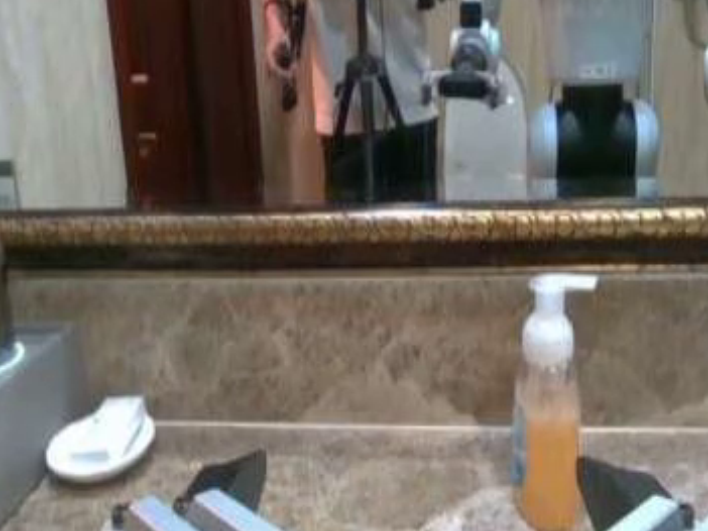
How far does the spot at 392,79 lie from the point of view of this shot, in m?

1.630

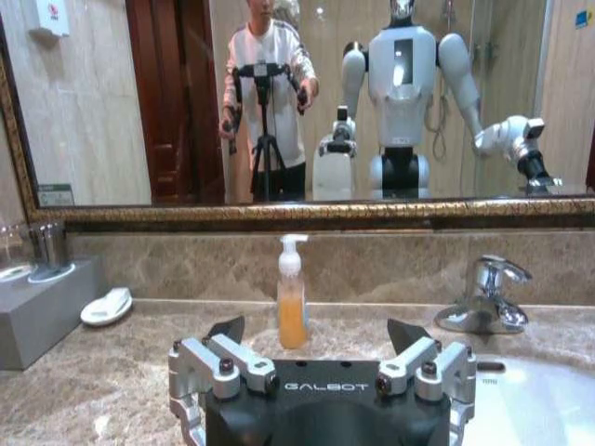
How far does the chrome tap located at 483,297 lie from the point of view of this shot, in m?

0.526

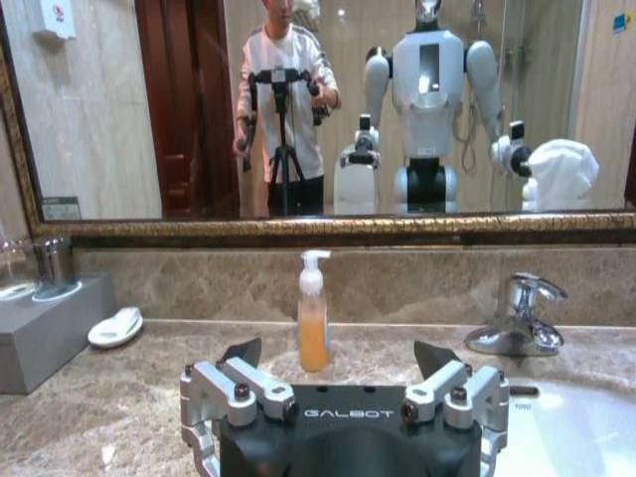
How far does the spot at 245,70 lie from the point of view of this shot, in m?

1.653

